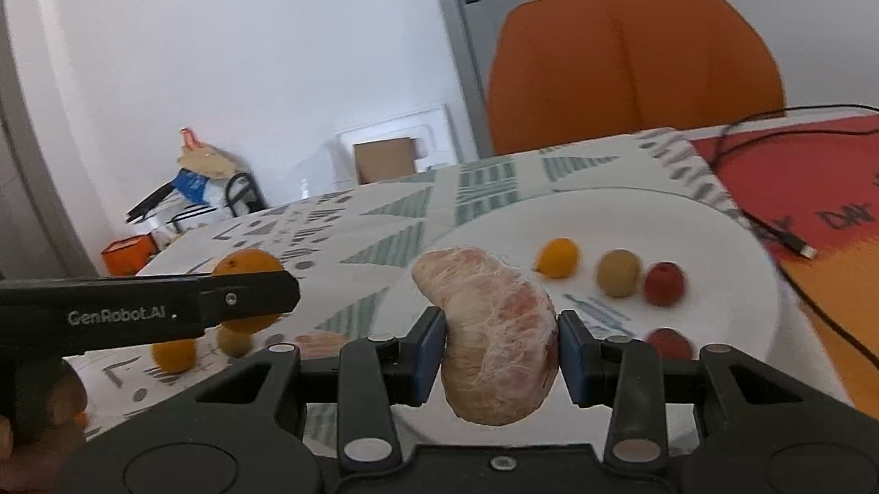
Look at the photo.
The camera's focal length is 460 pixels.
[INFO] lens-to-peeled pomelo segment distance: 122 mm
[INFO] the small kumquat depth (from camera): 276 mm
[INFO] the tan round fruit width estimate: 26 mm
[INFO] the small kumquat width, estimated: 27 mm
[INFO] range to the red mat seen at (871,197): 283 mm
